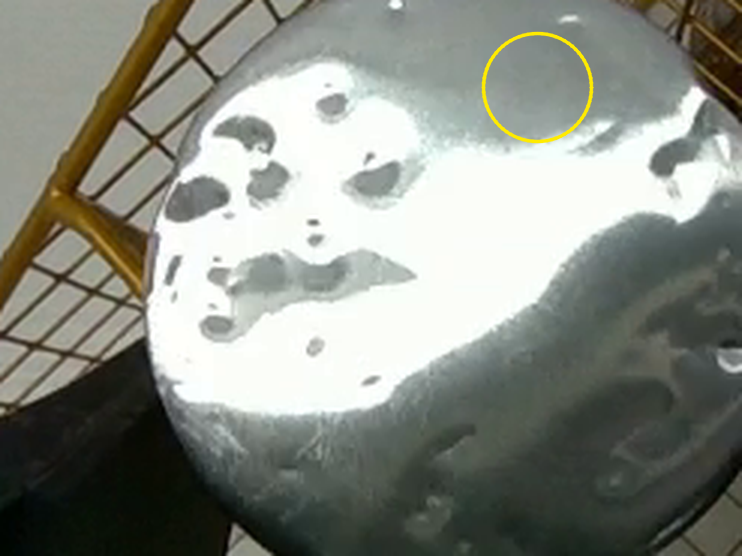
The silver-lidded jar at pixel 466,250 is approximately 5.5 cm in width.
